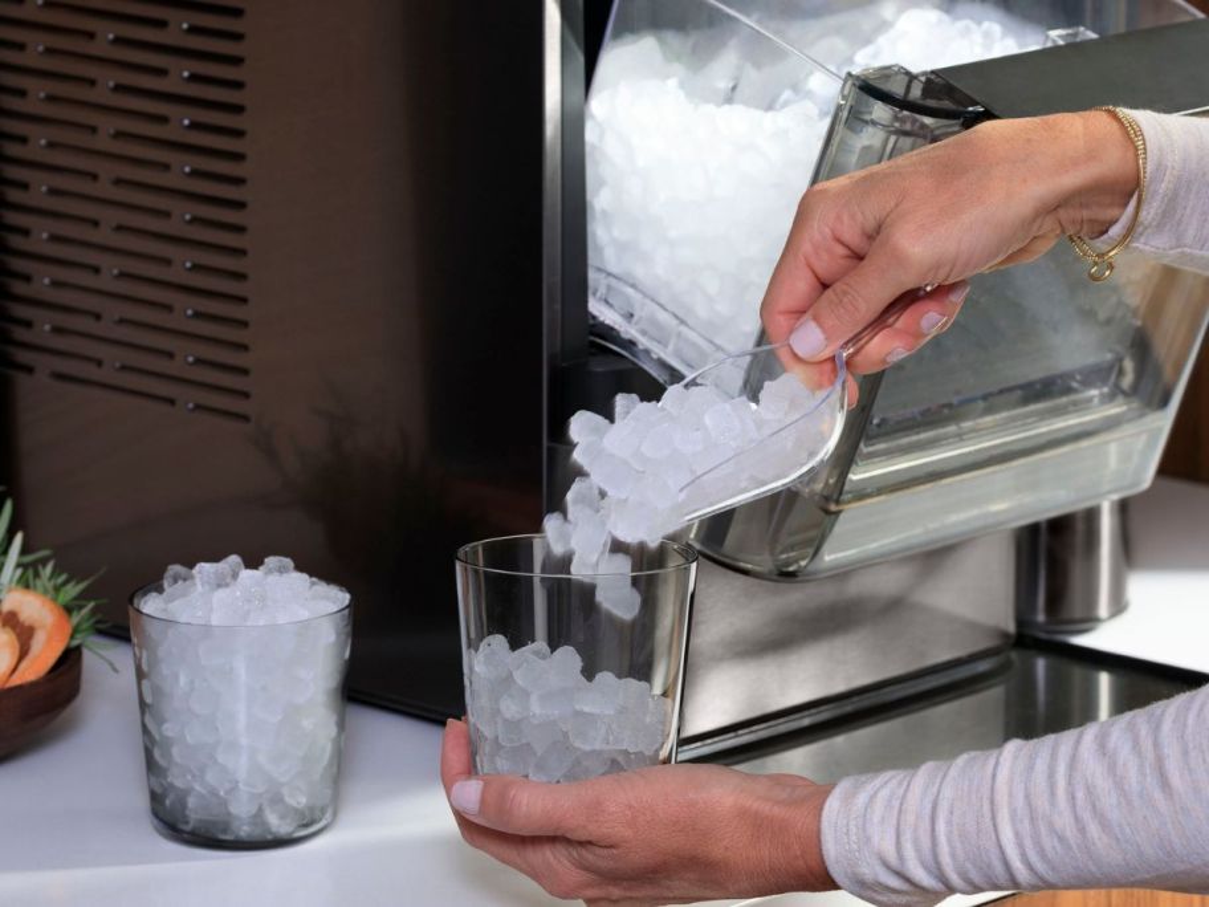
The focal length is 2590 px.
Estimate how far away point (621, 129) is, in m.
0.899
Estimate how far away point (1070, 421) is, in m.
0.985
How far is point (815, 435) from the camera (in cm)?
82.6
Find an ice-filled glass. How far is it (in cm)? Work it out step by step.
Location: (241, 723)
Opposite edges: (247, 572), (260, 845)
Apparent size = √((260 − 247)² + (845 − 572)²) = 273 px
Actual size ≈ 9.2 cm
Depth = focal length × actual size / apparent size = 2590 × 9.2 / 273 = 87.3 cm
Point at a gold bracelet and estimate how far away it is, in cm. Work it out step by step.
Location: (1108, 255)
Opposite edges: (1096, 283), (1136, 121)
Apparent size = √((1136 − 1096)² + (283 − 121)²) = 167 px
Actual size ≈ 5.6 cm
Depth = focal length × actual size / apparent size = 2590 × 5.6 / 167 = 86.9 cm
